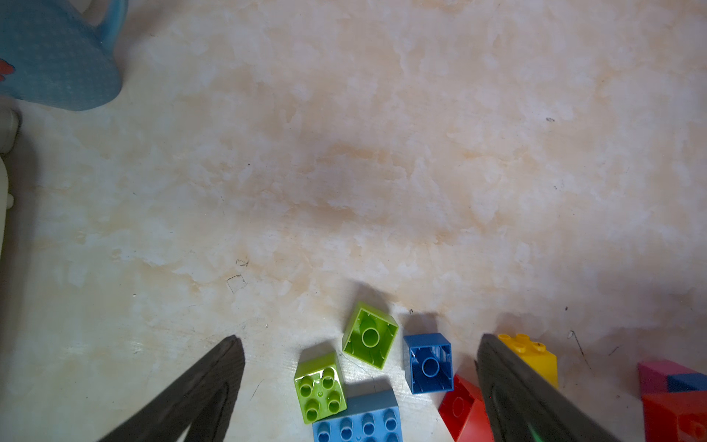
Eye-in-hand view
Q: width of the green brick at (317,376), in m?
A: Approximately 0.032 metres.
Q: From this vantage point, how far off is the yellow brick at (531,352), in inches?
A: Looks like 7.2 inches.
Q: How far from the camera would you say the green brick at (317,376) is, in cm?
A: It's roughly 17.7 centimetres from the lens.
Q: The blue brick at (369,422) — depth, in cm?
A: Roughly 17.4 centimetres from the viewpoint.
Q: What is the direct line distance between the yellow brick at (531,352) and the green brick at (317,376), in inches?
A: I get 6.2 inches.
